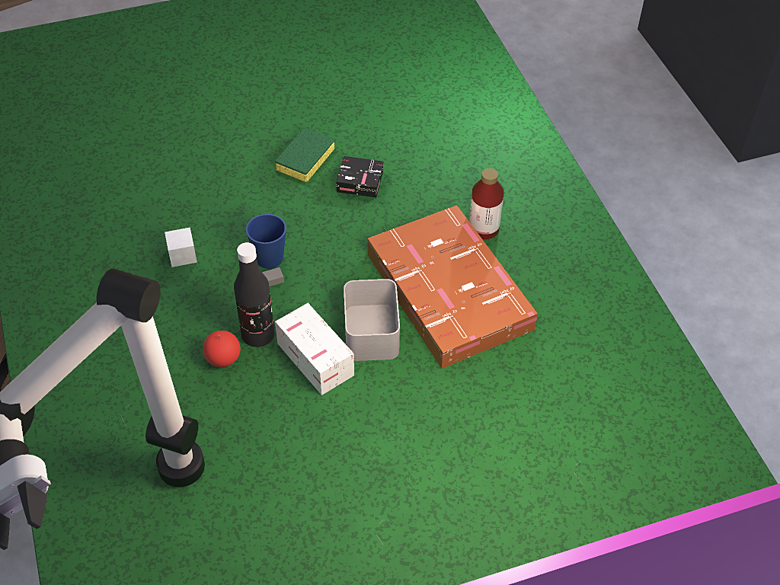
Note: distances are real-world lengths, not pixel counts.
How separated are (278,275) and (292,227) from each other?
0.138 m

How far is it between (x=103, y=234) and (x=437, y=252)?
65.1 centimetres

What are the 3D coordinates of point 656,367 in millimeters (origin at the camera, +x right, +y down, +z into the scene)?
(472, 133, 1975)

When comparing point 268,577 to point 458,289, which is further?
point 458,289

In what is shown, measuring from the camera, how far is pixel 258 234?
82.98 inches

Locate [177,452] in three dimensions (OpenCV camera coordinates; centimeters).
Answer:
(-33.2, 24.9, 173.7)

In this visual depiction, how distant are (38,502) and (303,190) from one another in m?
1.019

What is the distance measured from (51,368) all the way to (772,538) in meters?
1.079

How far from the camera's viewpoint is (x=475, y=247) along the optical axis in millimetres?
2082

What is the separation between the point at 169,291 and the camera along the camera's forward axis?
2074mm

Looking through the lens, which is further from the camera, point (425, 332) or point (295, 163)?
point (295, 163)

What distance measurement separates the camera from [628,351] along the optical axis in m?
1.996

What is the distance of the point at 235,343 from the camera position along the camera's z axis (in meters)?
1.940

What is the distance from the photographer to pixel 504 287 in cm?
202.2

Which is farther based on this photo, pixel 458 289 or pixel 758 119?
pixel 758 119

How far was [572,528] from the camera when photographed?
5.828 ft

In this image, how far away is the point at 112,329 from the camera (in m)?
1.461

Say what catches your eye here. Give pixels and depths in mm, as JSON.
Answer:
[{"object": "sponge", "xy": [305, 155], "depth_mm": 2267}, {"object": "bin", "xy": [372, 319], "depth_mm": 2033}]
